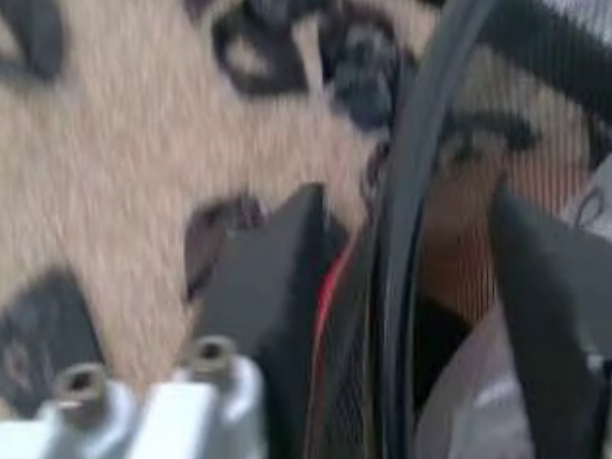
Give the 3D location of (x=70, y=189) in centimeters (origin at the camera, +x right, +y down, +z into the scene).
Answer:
(-13.2, -1.7, 36.6)

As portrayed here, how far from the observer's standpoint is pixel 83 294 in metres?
0.35

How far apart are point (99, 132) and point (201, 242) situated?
0.08 meters

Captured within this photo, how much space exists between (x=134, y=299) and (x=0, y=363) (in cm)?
6.8

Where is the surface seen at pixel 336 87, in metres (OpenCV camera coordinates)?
(0.022, -0.073, 0.432)

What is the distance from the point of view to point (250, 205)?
391 millimetres

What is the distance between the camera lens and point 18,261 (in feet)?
1.14

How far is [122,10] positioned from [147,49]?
2.5cm

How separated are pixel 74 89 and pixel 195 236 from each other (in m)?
0.10

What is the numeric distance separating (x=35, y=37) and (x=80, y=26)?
0.03m

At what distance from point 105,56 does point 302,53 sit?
12.6 cm

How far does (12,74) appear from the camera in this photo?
1.228ft

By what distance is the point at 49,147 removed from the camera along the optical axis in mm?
369

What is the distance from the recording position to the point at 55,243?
1.167ft

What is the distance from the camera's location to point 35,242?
1.158ft

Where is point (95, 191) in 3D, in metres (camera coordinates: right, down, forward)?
(-0.119, -0.016, 0.369)

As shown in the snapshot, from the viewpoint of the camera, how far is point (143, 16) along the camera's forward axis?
40.7 centimetres

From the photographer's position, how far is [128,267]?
1.189 ft
